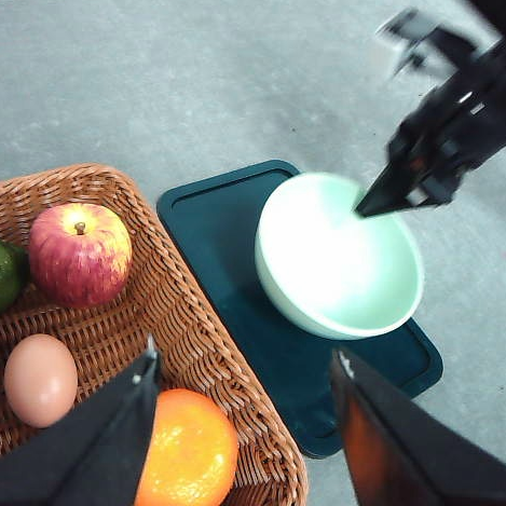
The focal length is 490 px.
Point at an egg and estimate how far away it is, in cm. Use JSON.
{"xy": [41, 368], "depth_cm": 30.8}
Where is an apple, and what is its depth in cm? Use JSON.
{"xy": [80, 244], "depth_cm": 33.1}
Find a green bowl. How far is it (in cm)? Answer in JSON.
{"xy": [341, 273], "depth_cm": 44.6}
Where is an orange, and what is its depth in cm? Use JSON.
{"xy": [190, 465], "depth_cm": 28.2}
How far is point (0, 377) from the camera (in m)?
0.34
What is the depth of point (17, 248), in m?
0.36
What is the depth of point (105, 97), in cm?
53.4
